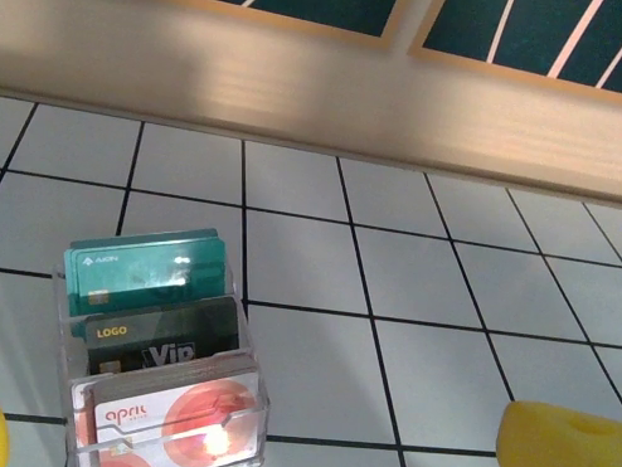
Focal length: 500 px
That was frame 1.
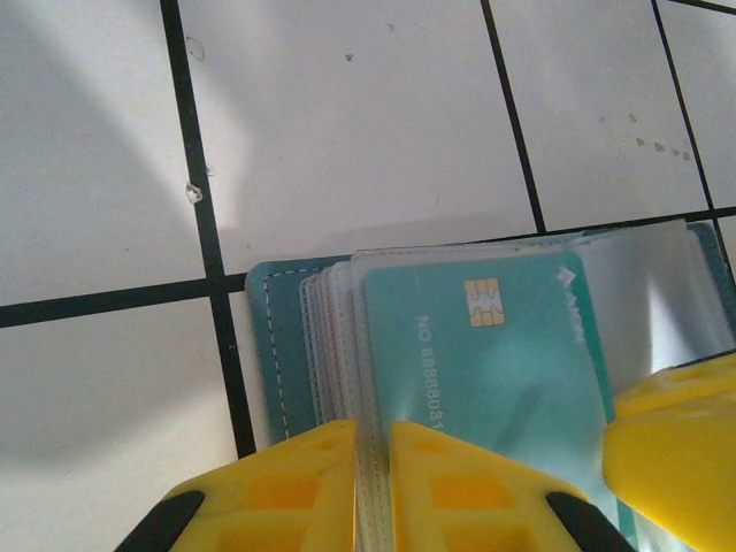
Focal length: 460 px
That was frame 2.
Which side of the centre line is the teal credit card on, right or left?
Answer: Right.
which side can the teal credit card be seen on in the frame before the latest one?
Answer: Left.
